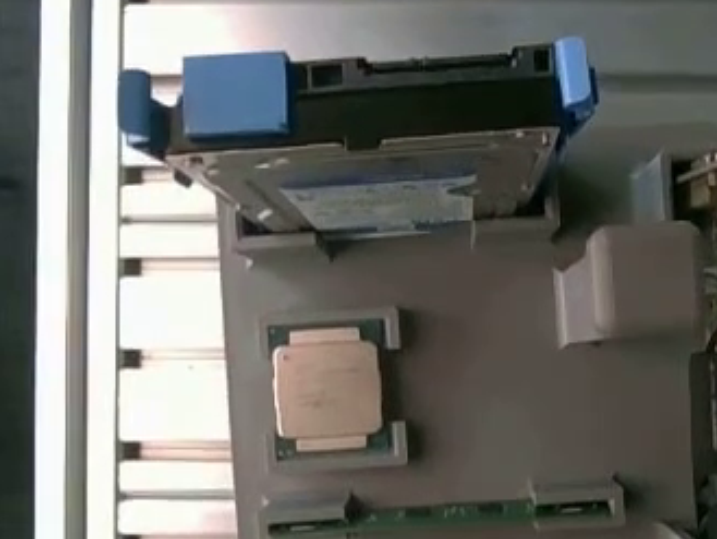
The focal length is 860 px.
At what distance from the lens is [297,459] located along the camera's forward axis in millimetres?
351

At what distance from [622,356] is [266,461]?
0.507ft

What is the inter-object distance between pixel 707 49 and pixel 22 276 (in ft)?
3.830

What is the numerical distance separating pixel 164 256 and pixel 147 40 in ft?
0.315

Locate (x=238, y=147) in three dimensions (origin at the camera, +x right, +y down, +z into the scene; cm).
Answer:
(-3.0, -3.1, 22.5)

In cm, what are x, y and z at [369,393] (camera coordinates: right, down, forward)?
(0.5, 5.1, 34.7)

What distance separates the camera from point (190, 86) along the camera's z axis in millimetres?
223

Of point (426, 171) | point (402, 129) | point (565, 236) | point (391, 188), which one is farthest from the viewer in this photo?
point (565, 236)

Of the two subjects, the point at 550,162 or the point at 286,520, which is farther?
the point at 286,520

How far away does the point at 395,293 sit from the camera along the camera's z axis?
36.5 centimetres

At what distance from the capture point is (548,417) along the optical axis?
0.352 m

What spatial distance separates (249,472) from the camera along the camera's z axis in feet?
1.198

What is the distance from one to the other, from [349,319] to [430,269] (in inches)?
1.63

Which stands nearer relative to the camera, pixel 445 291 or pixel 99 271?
pixel 445 291

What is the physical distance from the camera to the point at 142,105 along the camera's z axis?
21.8 centimetres

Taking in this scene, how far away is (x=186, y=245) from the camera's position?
1.264 feet

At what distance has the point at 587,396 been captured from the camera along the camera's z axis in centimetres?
35.1
